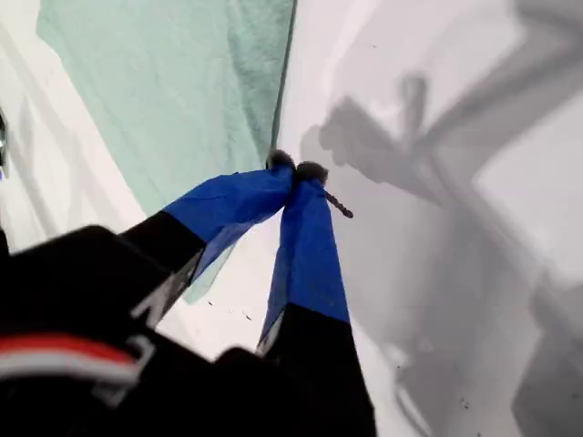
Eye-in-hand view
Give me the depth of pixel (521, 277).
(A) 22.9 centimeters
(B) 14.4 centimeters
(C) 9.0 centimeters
B

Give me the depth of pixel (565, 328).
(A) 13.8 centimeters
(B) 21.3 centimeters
A

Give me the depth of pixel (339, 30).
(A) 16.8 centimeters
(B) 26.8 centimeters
A

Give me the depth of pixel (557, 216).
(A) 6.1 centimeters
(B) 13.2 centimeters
B

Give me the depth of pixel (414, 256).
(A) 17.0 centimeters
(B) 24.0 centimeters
A

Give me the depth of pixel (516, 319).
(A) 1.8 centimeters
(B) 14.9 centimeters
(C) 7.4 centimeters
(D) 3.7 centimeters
B

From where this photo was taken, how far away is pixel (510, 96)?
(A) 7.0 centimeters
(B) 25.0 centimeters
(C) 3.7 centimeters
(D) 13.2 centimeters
D

